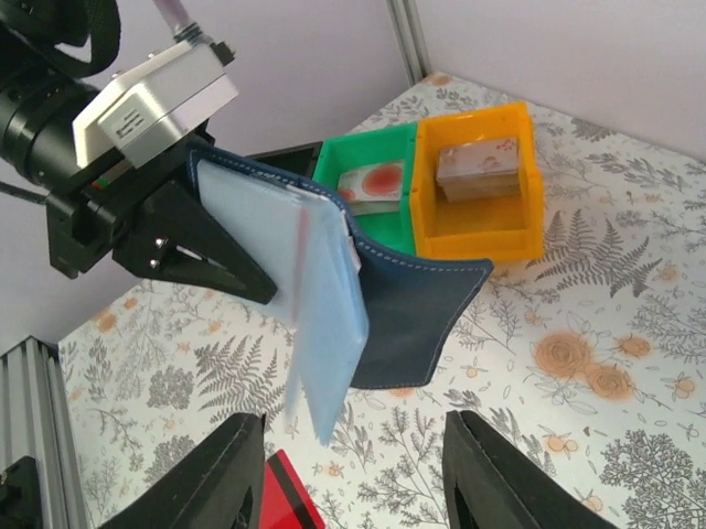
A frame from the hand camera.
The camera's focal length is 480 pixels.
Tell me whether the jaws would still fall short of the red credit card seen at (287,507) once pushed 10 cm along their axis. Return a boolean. true
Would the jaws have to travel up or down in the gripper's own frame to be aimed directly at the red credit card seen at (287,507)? down
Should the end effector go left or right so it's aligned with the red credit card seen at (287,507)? left
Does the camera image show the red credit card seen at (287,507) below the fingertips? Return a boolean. true
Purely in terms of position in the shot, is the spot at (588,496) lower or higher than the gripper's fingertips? lower
